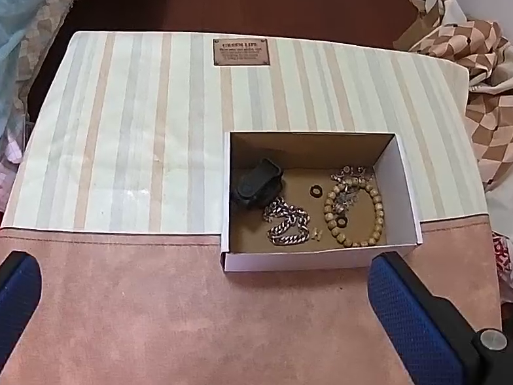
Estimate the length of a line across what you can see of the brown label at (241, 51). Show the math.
Physical size: about 7.5 cm
Endpoints: (213, 52), (268, 51)
Size in pixels = sqrt((268 - 213)^2 + (52 - 51)^2) = 55 px
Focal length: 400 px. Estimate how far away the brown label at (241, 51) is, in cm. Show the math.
Depth = focal length * physical size / size in pixels = 400 * 7.5 / 55 = 54.5 cm
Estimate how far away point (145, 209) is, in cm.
41.9
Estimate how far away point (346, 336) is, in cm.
33.6
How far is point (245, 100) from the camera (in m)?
0.492
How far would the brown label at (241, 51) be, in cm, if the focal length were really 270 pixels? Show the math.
Depth = focal length * physical size / size in pixels = 270 * 7.5 / 55 = 36.8 cm
